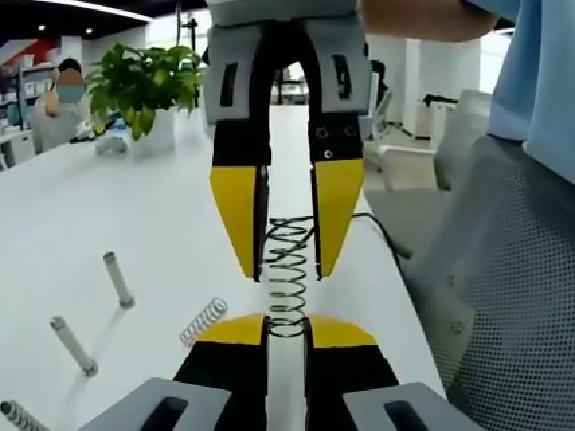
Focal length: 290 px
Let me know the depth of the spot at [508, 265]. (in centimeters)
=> around 17.8 centimeters
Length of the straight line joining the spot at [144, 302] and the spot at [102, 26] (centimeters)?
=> around 715.3 centimeters
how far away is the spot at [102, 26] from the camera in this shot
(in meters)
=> around 4.314 meters
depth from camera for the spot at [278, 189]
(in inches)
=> around 19.3 inches
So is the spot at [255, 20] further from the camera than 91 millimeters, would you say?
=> yes
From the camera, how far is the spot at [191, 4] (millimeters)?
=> around 4140 millimeters
